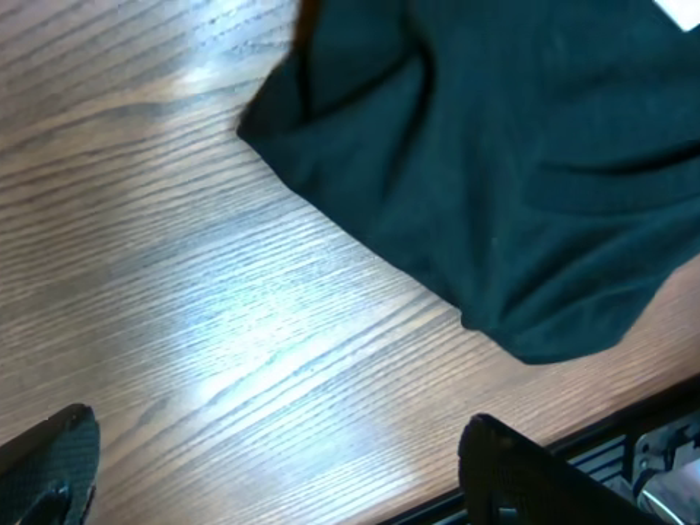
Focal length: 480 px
Projected onto the approach axis, the distance from the fingertips to the black fabric at (509,136) comes to 19.1 cm.
The gripper is lined up with the black fabric at (509,136) once it moves 12.4 cm right and 2.1 cm up.
